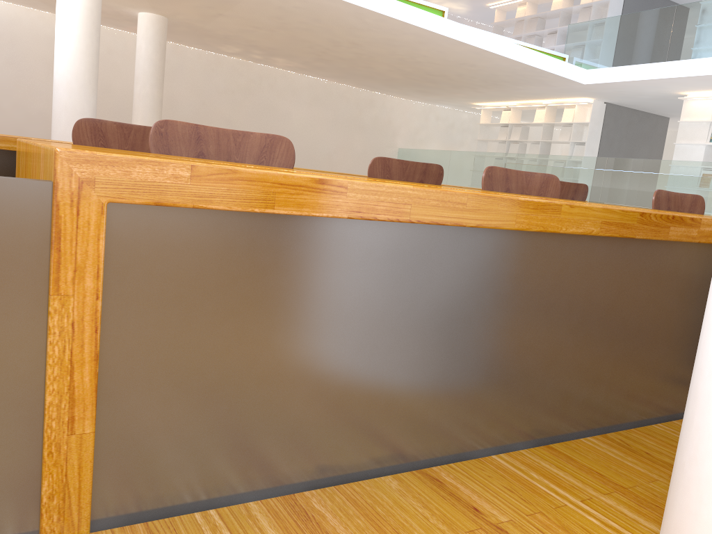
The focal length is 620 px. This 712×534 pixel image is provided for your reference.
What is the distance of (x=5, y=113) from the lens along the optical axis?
9.84m

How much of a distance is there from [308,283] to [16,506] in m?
0.39

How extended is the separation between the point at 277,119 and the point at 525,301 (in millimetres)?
11741

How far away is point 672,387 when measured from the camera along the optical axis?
1.24 metres

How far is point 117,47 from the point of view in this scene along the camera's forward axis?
413 inches

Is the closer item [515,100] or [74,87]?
[74,87]

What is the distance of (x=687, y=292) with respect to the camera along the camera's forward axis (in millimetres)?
1203

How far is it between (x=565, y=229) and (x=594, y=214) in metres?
0.07

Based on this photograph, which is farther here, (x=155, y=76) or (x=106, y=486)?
(x=155, y=76)

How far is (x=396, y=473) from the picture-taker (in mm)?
902

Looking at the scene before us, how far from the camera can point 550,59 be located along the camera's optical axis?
9038 millimetres

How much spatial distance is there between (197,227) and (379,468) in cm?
44

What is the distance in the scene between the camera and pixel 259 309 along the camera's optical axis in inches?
29.1

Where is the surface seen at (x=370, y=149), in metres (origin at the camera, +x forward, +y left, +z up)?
(13.40, -0.31, 2.56)

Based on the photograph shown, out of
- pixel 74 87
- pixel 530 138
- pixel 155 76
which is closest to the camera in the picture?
pixel 74 87

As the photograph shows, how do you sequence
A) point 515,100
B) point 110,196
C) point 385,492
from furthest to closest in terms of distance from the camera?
1. point 515,100
2. point 385,492
3. point 110,196

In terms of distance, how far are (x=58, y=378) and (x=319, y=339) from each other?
0.30 meters

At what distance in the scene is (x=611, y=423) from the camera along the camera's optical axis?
3.79ft

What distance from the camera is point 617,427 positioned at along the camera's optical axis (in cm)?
117

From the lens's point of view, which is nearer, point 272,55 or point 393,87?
point 272,55

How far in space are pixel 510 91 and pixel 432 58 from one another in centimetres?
205

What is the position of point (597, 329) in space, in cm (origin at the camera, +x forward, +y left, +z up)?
(108, -42, -11)

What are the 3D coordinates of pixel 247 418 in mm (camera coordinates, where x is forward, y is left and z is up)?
(759, 134, -187)
